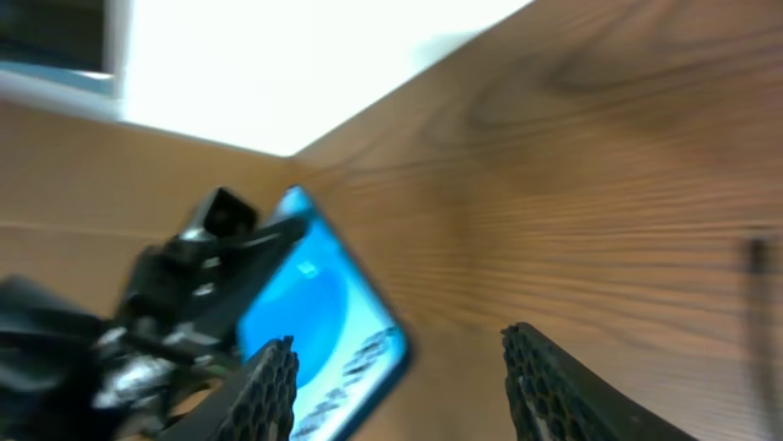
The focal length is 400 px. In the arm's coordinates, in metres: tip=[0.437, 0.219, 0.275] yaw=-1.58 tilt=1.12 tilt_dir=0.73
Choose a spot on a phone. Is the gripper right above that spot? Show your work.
Phone: at (319, 305)
Spot straight below the gripper: (749, 353)
Gap right in the picture ≈ -0.079 m
Gap up in the picture ≈ 0.020 m
Picture right, in the arm's axes = (cos(yaw), sin(yaw)) = (cos(-1.58), sin(-1.58)) = (-0.009, -1.000)
Picture up, in the arm's axes = (-sin(yaw), cos(yaw)) = (1.000, -0.009)
Move = gap right × picture right + gap up × picture up = -0.079 × (-0.009, -1.000) + 0.020 × (1.000, -0.009) = (0.021, 0.079) m
New position = tip + move = (0.437, 0.219) + (0.021, 0.079) = (0.458, 0.298) m
Length of the move = √(0.021² + 0.079²) = 0.082 m
Lined up (within 0.02 m)? 0.082 ≥ 0.02, so no
